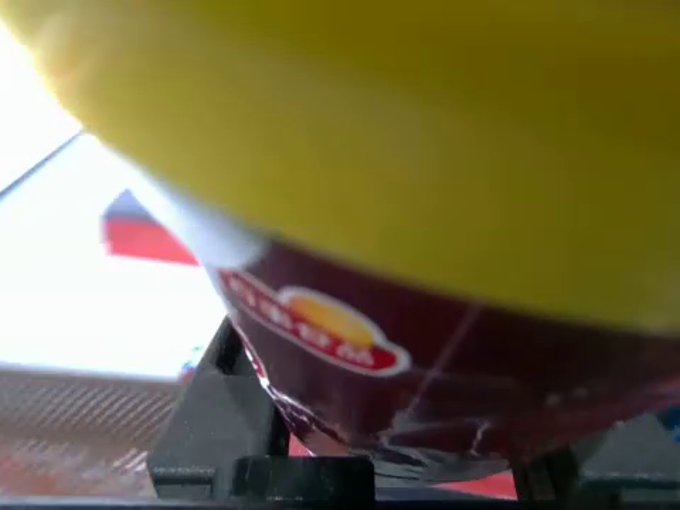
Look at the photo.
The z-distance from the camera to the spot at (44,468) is 429mm.
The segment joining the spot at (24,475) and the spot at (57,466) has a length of 27mm.
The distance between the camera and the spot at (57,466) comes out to 430mm.
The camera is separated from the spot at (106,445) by 437mm.
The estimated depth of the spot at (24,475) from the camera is 425mm.
